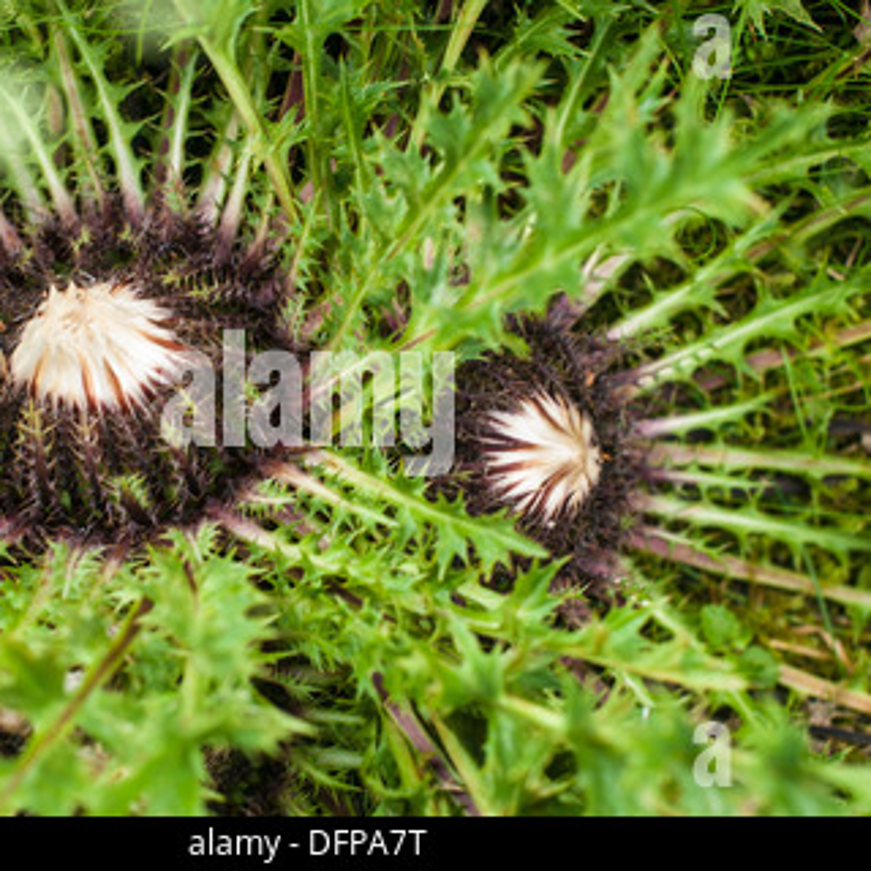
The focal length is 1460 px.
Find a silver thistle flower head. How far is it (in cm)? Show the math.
Location: (96, 349)
Edge pixels: (12, 355), (181, 344)
Size in the image = sqrt((181 - 12)**2 + (355 - 344)**2) = 169 px
Actual size ~ 2.9 cm
Depth = focal length * actual size / size in the image = 1460 * 2.9 / 169 = 25.1 cm
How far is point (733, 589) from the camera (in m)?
0.321
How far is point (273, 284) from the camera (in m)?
0.279
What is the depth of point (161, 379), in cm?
25.4
